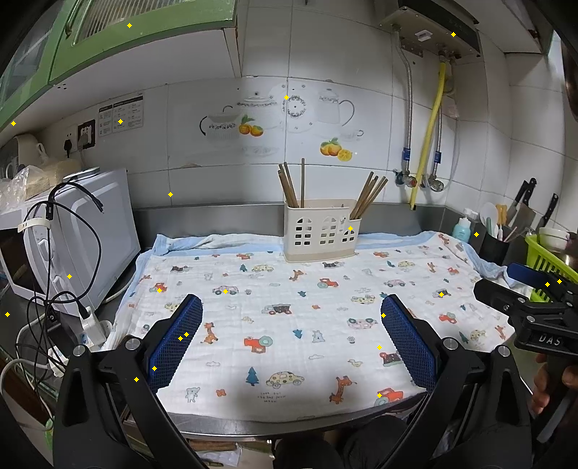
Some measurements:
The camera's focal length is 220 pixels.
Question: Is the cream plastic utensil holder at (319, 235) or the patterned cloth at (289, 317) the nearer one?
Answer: Should be the patterned cloth.

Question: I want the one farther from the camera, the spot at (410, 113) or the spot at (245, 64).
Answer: The more distant is the spot at (410, 113).

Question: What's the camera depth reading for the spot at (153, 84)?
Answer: The depth is 39.9 centimeters.

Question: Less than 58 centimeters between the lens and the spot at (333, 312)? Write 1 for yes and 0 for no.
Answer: 1

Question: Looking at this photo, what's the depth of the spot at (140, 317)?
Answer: About 32.6 centimeters from the camera.

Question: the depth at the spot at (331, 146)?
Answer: About 59.2 centimeters.

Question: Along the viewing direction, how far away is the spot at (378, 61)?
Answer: About 49.4 centimeters from the camera.

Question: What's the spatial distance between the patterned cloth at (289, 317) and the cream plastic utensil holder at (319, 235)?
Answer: Looks like 22.2 centimeters.

